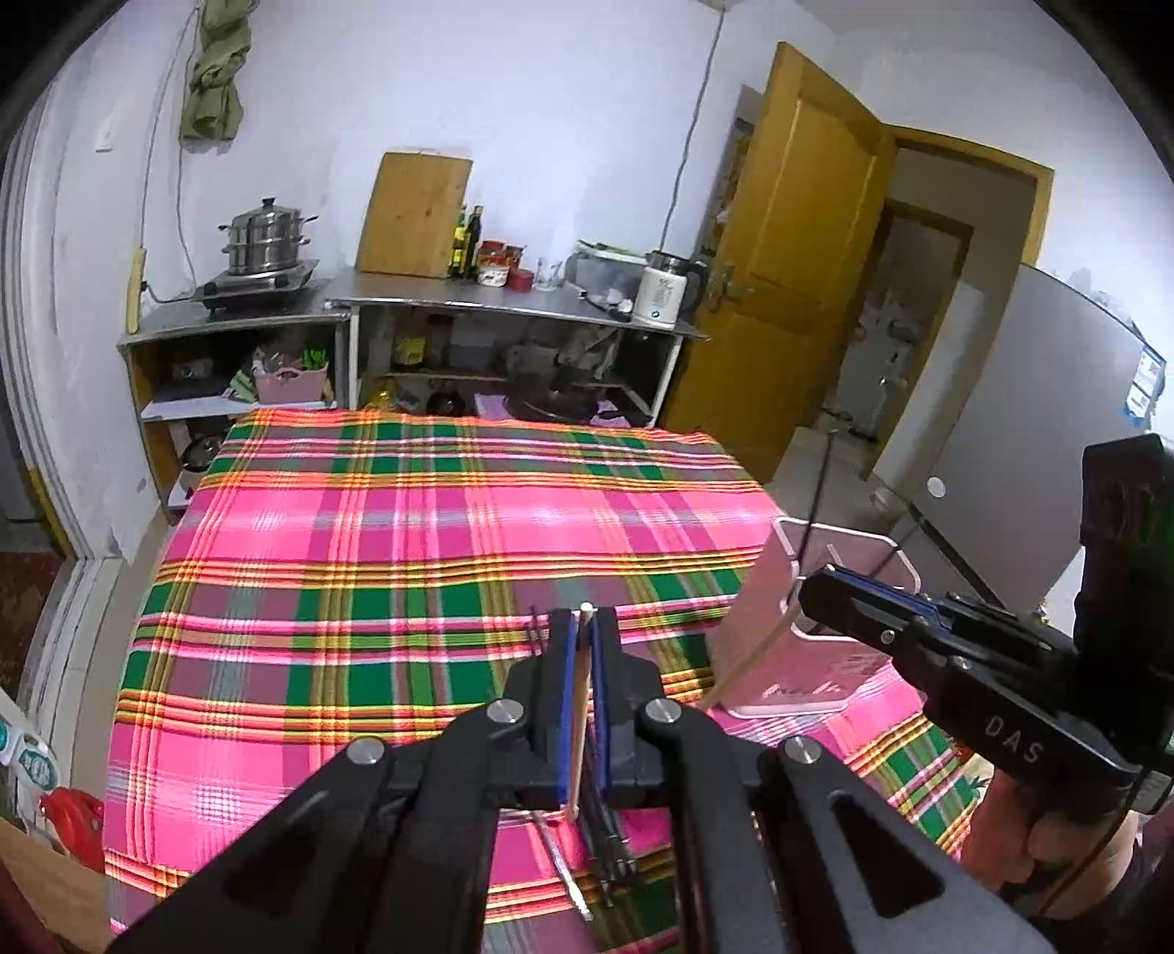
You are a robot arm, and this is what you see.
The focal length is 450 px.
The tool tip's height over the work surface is 19.7cm.
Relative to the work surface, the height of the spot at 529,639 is 0.0cm.
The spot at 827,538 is 12.6cm above the work surface.
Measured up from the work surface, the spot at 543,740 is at 22.1cm.
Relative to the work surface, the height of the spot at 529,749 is 22.0cm.
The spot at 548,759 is 22.2cm above the work surface.
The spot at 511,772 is 22.1cm above the work surface.
